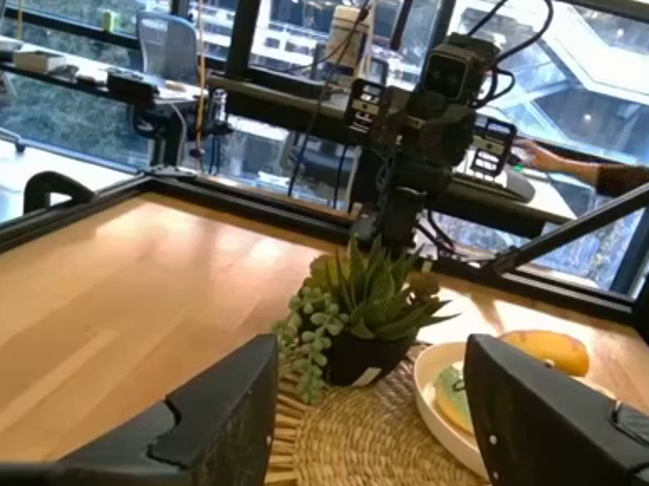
Question: How far is the spot at pixel (571, 466) from the spot at pixel (138, 357), in meters? A rough figure will do.
Answer: roughly 0.39 metres

Question: How far apart are the spot at pixel (93, 149) and the spot at pixel (356, 222) in real space, point to point, in meters? A rough figure will do.
Answer: Just about 3.68 metres.

Question: Along the viewing direction, how far away is the spot at pixel (565, 279), in meters? A rough figure will do.
Answer: Somewhere near 0.83 metres.

Question: Has the spot at pixel (93, 149) got more than 2 metres of space between it and the camera? Write 1 for yes and 0 for no.
Answer: 1

Question: Estimate the distance from the camera to the spot at pixel (198, 394). In meters, please. A rough figure will do.
Answer: It's about 0.07 metres away.

Question: Depth of the spot at pixel (146, 42) from the viewer, in meters? A rough figure will do.
Answer: I'd estimate 3.29 metres.

Question: Which one is more in the foreground, the spot at pixel (356, 222) or the spot at pixel (571, 466)?
Answer: The nearer one is the spot at pixel (571, 466).

